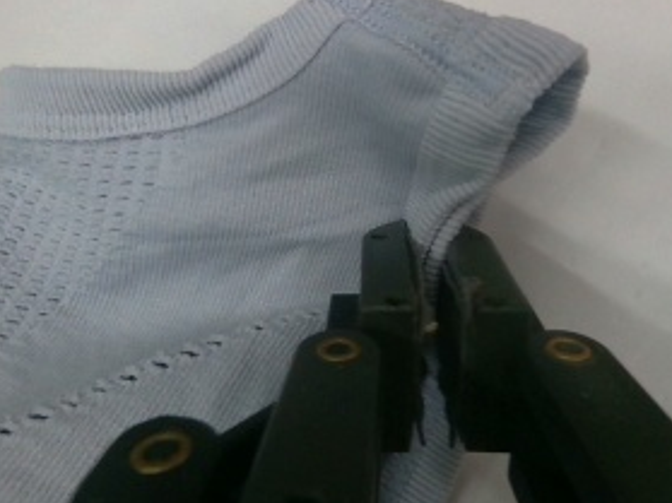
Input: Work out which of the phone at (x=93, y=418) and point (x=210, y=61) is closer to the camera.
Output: phone not found
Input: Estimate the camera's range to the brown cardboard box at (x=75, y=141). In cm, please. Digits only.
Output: no brown cardboard box visible
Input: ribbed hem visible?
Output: yes
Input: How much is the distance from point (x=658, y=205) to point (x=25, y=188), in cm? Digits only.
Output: 14.6
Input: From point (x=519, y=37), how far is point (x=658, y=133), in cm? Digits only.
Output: 5.4
